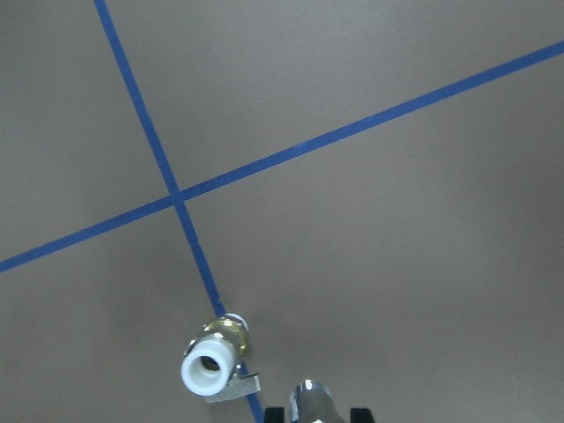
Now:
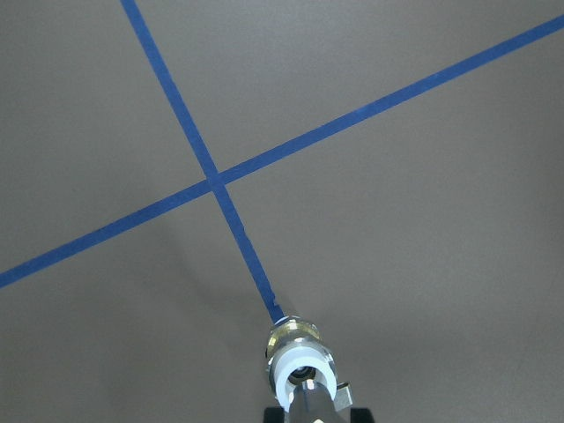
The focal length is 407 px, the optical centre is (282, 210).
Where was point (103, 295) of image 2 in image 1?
[83, 283]
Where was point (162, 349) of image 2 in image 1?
[126, 331]
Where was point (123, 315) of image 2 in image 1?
[98, 300]
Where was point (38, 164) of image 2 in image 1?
[38, 174]
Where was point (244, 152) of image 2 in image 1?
[202, 175]
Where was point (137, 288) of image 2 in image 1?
[109, 280]
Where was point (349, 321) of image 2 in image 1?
[280, 323]
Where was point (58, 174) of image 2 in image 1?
[53, 183]
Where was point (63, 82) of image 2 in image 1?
[60, 109]
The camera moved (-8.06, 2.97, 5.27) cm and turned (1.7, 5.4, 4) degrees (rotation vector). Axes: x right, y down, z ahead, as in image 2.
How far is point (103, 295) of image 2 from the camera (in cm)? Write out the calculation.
Same point in image 1: (83, 283)
Lens distortion: small
With the camera's turn undone = (83, 283) rotated by (-1.7, -5.4, -4) degrees = (38, 316)
Shift in x = 38 − 103 = -65 px
Pixels from centre = 38 − 282 = -244 px
Depth = (focal length × move right − pixels from centre × move ahead) / shift = (407 × (-8.06) − (-244) × 5.27) / (-65) = (-3280.42 − (-1285.88)) / (-65) = -1994.54 / (-65) = 30.7 cm
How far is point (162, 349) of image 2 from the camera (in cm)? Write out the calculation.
Same point in image 1: (126, 331)
Lens distortion: small
With the camera's turn undone = (126, 331) rotated by (-1.7, -5.4, -4) degrees = (88, 362)
Shift in x = 88 − 162 = -74 px
Pixels from centre = 88 − 282 = -194 px
Depth = (focal length × move right − pixels from centre × move ahead) / shift = (407 × (-8.06) − (-194) × 5.27) / (-74) = (-3280.42 − (-1022.38)) / (-74) = -2258.04 / (-74) = 30.5 cm
